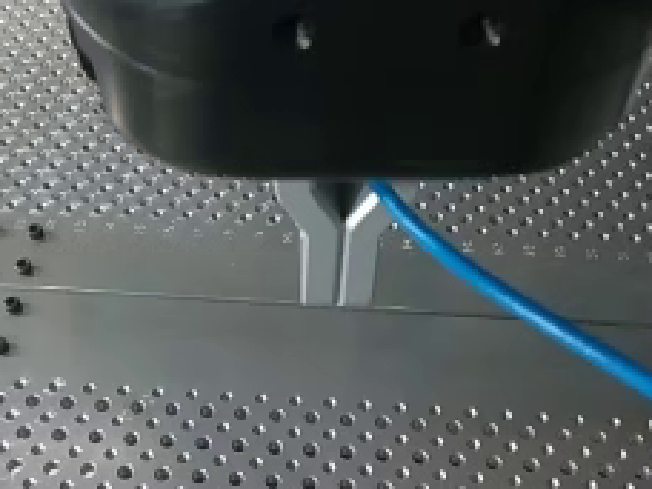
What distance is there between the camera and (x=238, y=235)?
1.892 feet

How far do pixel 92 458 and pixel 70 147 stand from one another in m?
0.250

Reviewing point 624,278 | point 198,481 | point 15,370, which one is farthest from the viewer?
point 624,278

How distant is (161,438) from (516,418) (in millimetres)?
201

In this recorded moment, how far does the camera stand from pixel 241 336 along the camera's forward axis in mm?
525

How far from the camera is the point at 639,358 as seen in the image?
1.752 feet

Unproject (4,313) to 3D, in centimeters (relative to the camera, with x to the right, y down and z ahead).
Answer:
(-19.8, 4.2, 52.4)

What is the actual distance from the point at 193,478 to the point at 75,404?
8.3cm

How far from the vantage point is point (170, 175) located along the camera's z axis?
608 millimetres

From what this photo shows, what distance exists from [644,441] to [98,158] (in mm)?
400

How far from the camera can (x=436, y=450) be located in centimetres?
48.5

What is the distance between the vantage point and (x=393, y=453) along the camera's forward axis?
0.482 metres

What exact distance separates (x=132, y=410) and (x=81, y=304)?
0.084 m

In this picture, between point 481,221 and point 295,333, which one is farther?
point 481,221

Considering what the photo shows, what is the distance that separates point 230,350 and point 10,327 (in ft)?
0.444

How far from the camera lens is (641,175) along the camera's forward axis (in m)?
0.636

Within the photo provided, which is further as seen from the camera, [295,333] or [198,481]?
[295,333]

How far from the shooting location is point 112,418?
483 millimetres

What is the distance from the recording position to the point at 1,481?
456mm

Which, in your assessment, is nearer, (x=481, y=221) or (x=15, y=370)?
(x=15, y=370)

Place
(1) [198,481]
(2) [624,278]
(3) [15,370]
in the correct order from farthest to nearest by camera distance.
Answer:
(2) [624,278]
(3) [15,370]
(1) [198,481]

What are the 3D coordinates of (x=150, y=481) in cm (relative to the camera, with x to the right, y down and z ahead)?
(-9.4, 12.8, 46.1)

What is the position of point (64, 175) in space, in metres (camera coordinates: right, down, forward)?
(-0.184, -0.048, 0.603)
